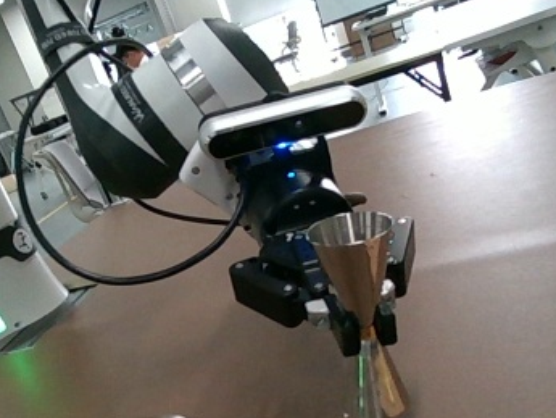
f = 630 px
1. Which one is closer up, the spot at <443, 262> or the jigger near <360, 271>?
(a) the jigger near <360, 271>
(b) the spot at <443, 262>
(a) the jigger near <360, 271>
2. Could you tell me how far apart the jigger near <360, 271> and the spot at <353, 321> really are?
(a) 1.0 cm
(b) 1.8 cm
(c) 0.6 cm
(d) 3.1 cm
(d) 3.1 cm
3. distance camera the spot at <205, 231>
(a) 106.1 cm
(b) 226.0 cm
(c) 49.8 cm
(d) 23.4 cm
(a) 106.1 cm
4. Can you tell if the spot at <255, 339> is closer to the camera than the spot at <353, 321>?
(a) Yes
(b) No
(b) No
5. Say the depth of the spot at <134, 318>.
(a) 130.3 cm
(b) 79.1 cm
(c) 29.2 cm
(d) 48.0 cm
(b) 79.1 cm
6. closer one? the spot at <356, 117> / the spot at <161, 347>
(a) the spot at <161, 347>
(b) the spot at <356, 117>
(b) the spot at <356, 117>
